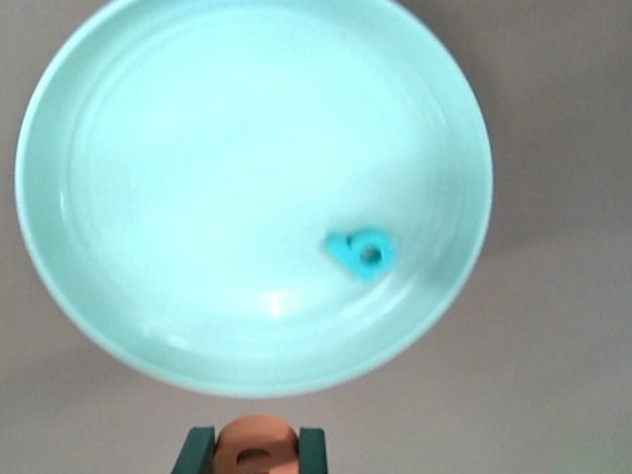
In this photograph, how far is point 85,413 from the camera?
12.31 inches

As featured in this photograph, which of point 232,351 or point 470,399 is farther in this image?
point 470,399

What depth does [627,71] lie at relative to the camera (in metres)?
0.24

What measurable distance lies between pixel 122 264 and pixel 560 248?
8.66 inches

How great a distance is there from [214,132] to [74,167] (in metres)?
0.06

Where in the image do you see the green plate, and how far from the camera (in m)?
[126, 56], 0.207 m

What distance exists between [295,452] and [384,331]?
13.0 centimetres

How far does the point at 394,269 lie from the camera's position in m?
0.27

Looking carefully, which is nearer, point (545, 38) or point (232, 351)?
point (545, 38)

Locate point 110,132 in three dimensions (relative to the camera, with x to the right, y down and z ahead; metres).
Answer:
(-0.086, -0.044, 0.223)

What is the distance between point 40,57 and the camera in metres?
0.21

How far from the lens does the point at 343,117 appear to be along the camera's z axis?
0.23m

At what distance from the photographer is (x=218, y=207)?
9.68 inches

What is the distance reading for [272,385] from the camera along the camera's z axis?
0.28 metres

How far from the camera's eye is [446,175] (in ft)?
0.79

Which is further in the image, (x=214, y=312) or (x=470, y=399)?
(x=470, y=399)

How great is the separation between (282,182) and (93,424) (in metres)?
0.20

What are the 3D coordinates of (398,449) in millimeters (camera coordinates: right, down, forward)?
(55, 141, 351)
